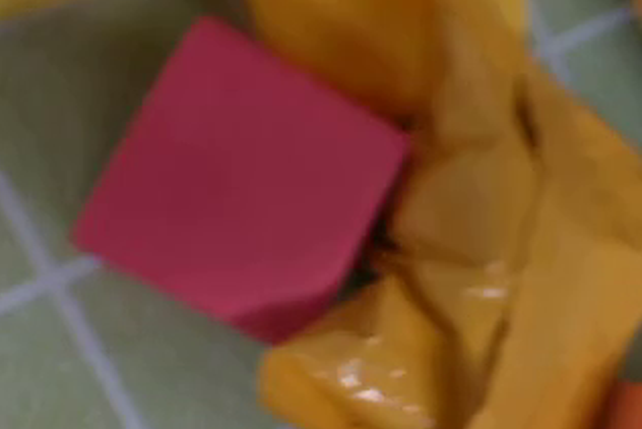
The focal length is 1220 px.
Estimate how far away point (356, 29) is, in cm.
19.6
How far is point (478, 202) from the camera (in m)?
0.180
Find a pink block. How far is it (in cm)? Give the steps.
Position in the image: (240, 194)
Opposite edges: (131, 124), (356, 254)
Size in the image = √((356 - 131)² + (254 - 124)²) = 260 px
Real size ≈ 3.6 cm
Depth = focal length × real size / size in the image = 1220 × 3.6 / 260 = 16.9 cm
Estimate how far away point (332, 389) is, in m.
0.176
